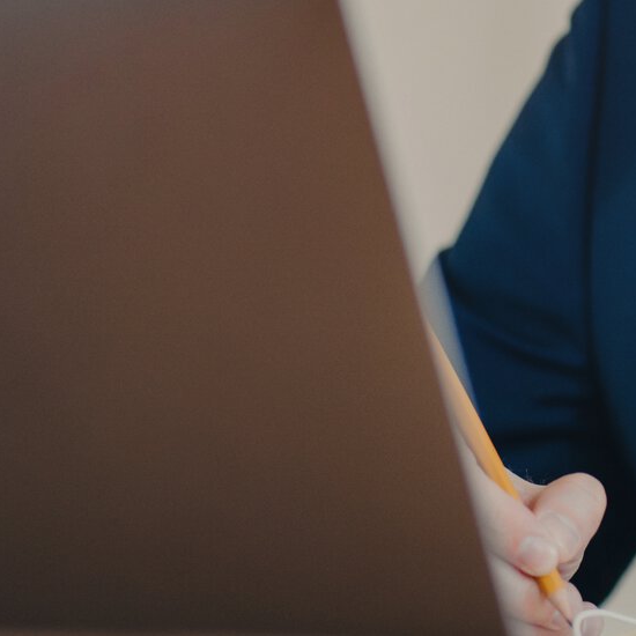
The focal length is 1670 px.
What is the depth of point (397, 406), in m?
0.47
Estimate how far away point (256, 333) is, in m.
0.48
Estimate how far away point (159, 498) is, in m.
0.52
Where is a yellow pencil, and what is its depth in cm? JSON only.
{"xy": [486, 452], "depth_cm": 64.8}
